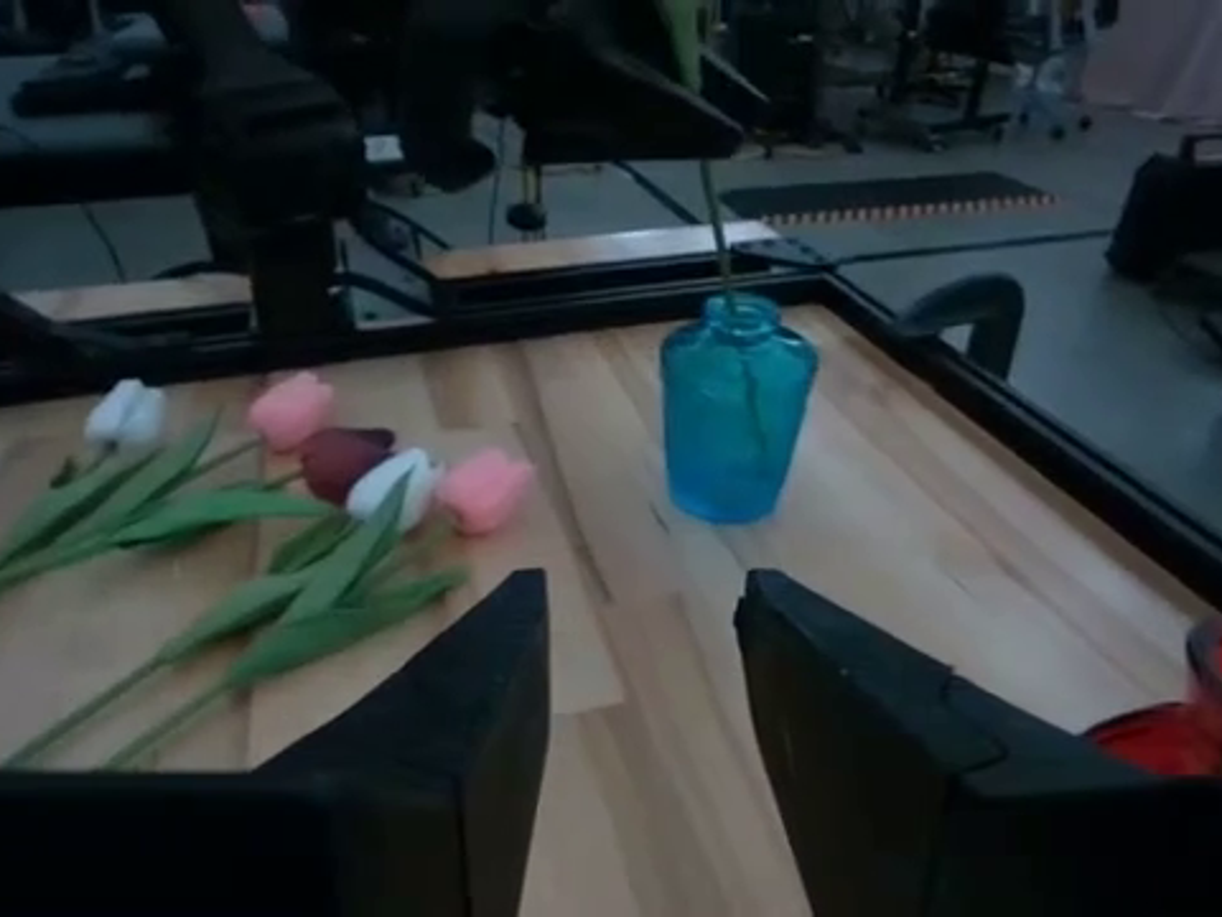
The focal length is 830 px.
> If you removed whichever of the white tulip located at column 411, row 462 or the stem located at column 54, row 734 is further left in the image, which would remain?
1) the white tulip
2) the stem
1)
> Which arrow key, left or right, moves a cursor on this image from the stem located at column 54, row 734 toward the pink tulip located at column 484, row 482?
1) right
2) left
1)
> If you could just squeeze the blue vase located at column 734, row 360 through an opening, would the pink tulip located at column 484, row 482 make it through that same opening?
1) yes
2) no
1)
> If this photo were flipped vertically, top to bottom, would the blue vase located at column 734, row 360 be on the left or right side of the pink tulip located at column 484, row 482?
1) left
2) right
2)
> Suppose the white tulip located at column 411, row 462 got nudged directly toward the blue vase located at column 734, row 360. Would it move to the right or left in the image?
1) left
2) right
2)
